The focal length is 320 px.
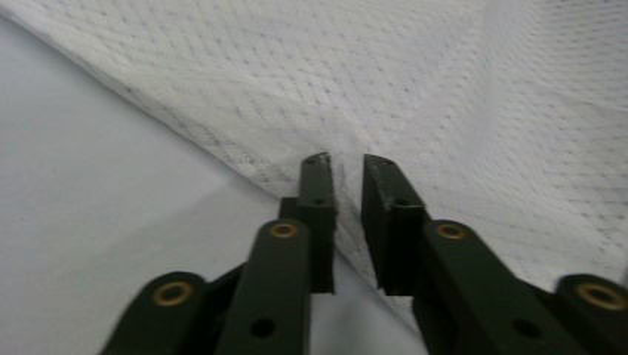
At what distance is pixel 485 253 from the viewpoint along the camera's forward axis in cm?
6.5

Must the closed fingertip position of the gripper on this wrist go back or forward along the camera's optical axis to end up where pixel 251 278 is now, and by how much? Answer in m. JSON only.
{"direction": "back", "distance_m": 0.054}

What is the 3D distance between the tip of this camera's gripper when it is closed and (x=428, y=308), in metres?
0.052

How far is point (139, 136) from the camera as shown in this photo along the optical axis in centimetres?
12.3

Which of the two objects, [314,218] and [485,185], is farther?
[485,185]

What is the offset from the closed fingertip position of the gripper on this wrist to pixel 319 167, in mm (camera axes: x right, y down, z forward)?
(-8, -5, -14)

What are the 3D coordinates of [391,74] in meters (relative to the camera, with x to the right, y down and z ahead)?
(0.041, -0.054, 0.168)

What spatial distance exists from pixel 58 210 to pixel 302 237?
3.99 inches

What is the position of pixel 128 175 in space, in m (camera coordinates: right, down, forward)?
(-0.074, -0.001, 0.127)

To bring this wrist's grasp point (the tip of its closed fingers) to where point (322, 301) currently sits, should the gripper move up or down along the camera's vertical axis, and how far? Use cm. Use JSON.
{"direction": "down", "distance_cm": 4.7}

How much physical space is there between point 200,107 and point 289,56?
0.053m

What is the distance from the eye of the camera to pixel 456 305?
55 mm

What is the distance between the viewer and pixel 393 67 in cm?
17.0

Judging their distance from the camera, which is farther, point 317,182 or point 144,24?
point 144,24

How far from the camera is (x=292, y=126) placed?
0.433 feet

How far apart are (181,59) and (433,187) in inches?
4.94

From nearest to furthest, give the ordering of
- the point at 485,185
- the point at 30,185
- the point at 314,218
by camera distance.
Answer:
the point at 314,218 → the point at 30,185 → the point at 485,185

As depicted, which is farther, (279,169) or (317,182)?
(279,169)

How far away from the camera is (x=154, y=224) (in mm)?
122

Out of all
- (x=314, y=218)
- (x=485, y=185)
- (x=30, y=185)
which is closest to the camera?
(x=314, y=218)

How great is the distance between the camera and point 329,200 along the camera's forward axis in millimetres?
80

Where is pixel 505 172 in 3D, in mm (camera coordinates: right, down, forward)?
(101, -3, 168)

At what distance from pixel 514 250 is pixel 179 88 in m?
0.164

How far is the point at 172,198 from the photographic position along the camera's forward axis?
0.417 feet

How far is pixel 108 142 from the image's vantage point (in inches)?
5.11

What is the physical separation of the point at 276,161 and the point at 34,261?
0.089m

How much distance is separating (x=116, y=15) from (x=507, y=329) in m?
0.164
